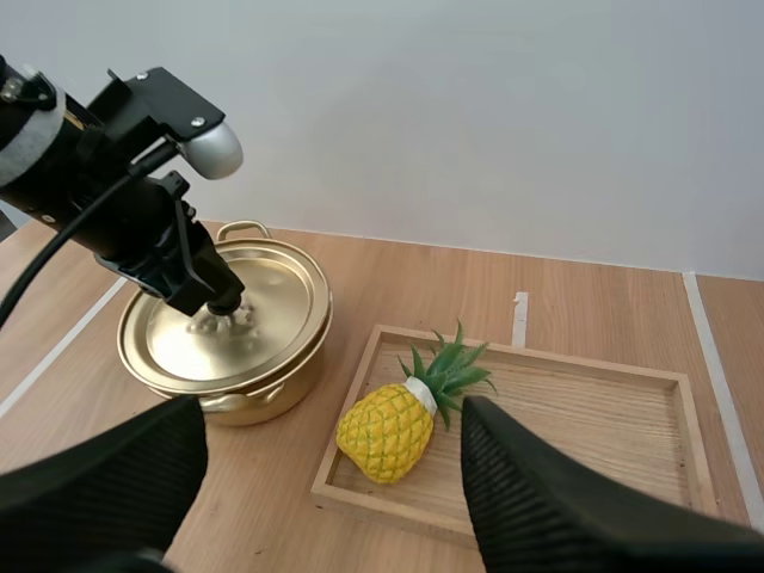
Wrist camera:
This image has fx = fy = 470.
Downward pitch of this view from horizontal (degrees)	44
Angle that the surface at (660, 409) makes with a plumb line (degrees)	88
